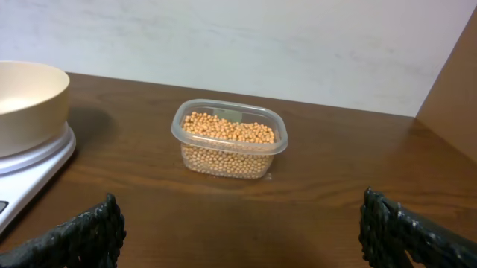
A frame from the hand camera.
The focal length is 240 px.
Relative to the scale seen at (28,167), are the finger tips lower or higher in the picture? lower
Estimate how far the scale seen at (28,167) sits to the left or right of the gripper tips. left 24.5 centimeters
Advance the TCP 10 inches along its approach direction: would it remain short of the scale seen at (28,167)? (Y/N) N
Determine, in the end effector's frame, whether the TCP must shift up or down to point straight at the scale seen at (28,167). down
